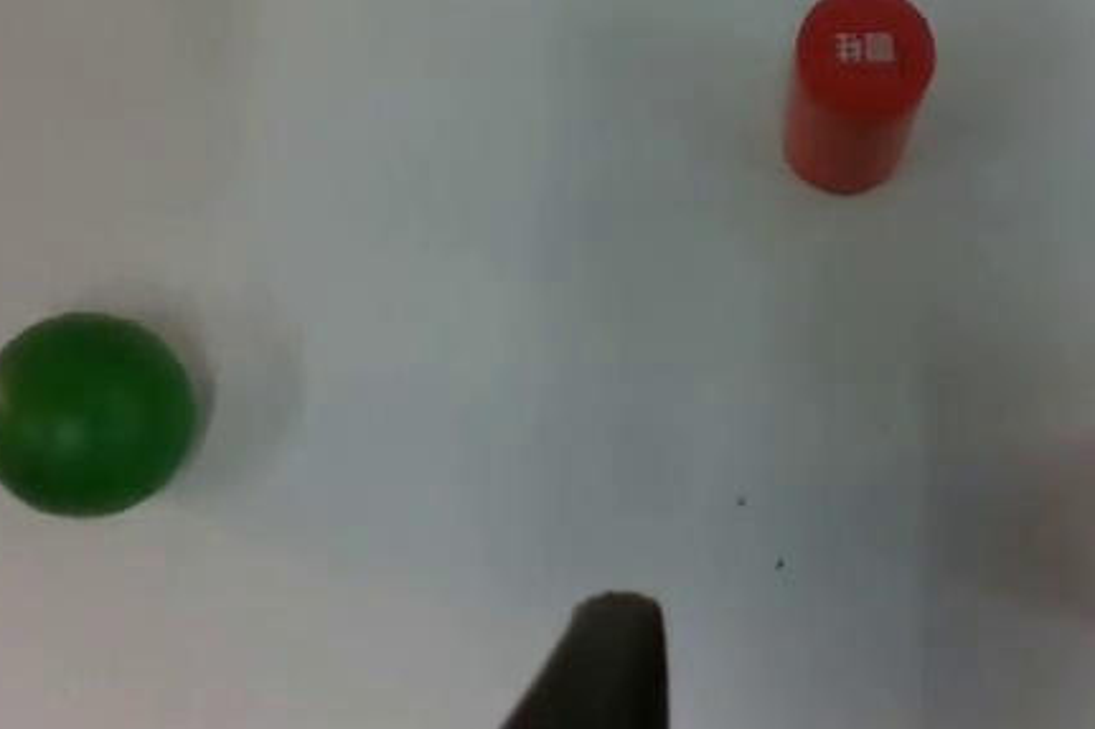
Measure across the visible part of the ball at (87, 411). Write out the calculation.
True size ≈ 4.3 cm
Endpoints: (87, 313), (87, 514)
Size in the image = 514 - 313 = 201 px
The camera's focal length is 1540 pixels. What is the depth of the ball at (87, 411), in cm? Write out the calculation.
Depth = focal length × true size / size in the image = 1540 × 4.3 / 201 = 32.9 cm
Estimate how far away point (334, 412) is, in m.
0.362
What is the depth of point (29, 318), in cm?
36.8
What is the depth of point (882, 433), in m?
0.360
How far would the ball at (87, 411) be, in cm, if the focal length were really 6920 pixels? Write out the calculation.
Depth = focal length × true size / size in the image = 6920 × 4.3 / 201 = 148.0 cm
